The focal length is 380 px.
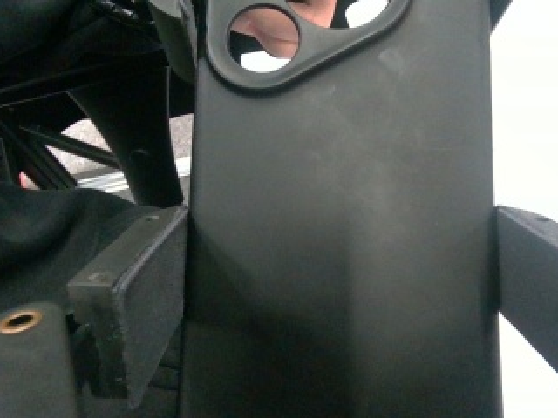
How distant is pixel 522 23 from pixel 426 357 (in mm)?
454

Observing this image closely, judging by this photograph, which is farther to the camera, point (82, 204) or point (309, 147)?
point (82, 204)

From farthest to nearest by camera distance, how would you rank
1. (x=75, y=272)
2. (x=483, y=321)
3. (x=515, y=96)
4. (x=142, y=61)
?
(x=142, y=61) → (x=515, y=96) → (x=75, y=272) → (x=483, y=321)

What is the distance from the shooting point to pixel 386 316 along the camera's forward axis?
0.258 ft

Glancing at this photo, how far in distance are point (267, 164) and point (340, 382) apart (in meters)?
0.049

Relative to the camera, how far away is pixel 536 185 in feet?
0.850

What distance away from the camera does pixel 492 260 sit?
0.267 feet

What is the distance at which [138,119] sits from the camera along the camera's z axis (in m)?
0.423

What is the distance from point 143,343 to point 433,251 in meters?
0.060

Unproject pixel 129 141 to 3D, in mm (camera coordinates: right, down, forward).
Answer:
(-168, -76, 442)

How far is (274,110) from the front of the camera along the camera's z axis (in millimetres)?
85

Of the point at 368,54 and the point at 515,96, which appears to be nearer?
the point at 368,54

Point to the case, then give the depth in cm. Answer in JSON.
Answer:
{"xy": [337, 216], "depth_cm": 8.1}

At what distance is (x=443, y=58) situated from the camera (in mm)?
85

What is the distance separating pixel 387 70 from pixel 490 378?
2.80 inches

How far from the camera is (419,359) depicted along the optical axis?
0.255 feet

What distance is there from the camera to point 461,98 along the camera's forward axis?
84 mm

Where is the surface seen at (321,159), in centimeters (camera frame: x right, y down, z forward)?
(1.0, -1.1, 8.3)
